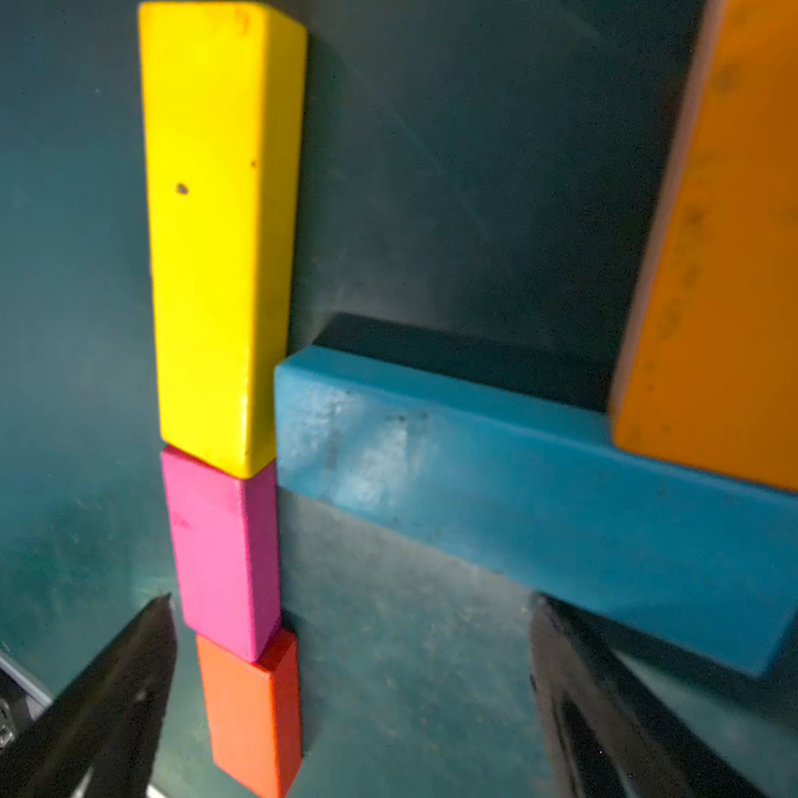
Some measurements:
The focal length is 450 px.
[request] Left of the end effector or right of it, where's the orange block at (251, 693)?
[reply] For the orange block at (251, 693), it's left.
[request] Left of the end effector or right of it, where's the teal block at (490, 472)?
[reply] For the teal block at (490, 472), it's right.
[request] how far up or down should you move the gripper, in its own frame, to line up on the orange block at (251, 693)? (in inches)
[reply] Go 2.1 in down.
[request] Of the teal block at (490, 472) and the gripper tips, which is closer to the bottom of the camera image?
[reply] The gripper tips are closer to the bottom edge than the teal block at (490, 472).
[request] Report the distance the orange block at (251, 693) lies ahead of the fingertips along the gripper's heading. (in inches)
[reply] It's 0.8 in.
